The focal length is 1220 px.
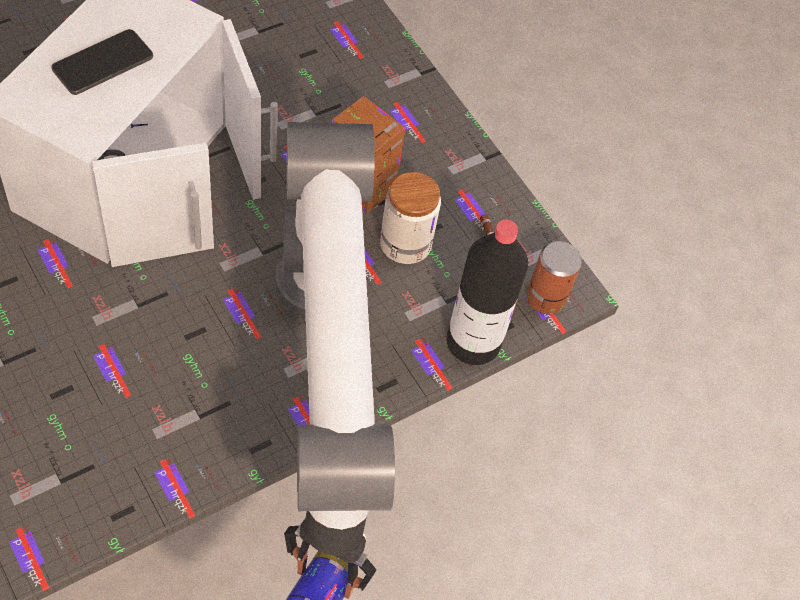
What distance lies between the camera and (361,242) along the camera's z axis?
1544 millimetres

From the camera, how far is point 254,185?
2011 mm

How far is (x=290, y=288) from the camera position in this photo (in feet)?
6.300

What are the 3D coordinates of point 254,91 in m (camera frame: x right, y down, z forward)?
(-0.219, -0.313, 1.834)

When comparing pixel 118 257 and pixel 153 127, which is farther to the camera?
pixel 153 127

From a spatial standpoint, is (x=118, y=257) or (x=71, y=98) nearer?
(x=71, y=98)

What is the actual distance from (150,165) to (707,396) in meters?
1.513

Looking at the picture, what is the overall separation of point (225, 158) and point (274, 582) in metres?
0.882

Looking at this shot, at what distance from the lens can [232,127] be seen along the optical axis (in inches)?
80.97

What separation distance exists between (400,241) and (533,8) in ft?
5.310

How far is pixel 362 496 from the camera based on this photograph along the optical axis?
55.72 inches

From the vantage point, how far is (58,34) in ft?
6.088

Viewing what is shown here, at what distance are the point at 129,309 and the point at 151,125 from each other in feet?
1.188

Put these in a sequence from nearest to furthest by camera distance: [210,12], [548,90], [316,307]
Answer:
[316,307]
[210,12]
[548,90]

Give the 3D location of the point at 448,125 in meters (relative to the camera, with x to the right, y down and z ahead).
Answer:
(0.086, -0.311, 2.173)

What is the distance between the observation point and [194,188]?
1812mm

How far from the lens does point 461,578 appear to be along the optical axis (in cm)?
248.2
